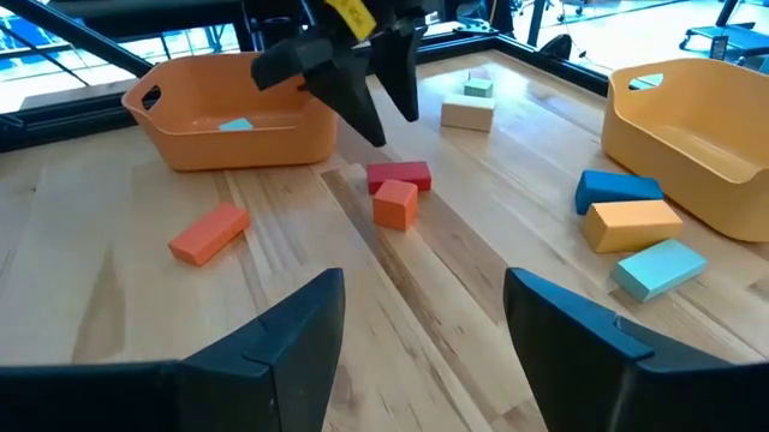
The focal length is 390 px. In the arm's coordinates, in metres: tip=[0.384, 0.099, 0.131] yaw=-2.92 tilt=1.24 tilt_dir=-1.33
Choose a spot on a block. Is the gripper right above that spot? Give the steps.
Block: pixel (399, 177)
Going straight down, the gripper lands: below the image
Offset right in the image ≈ -0.010 m
Offset up in the image ≈ 0.234 m
Image right, in the arm's axes = (cos(yaw), sin(yaw)) = (cos(-2.92), sin(-2.92)) = (-0.976, -0.220)
Image up, in the arm's axes = (-sin(yaw), cos(yaw)) = (0.220, -0.976)
Move = offset right · image right + offset up · image up = -0.010 · (-0.976, -0.220) + 0.234 · (0.220, -0.976) = (0.061, -0.226) m
Goal = tip + move = (0.384, 0.099) + (0.061, -0.226) = (0.445, -0.127) m
Length of the move = √(0.061² + (-0.226)²) = 0.234 m
Lined up (within 0.02 m)? 0.234 ≥ 0.02, so no
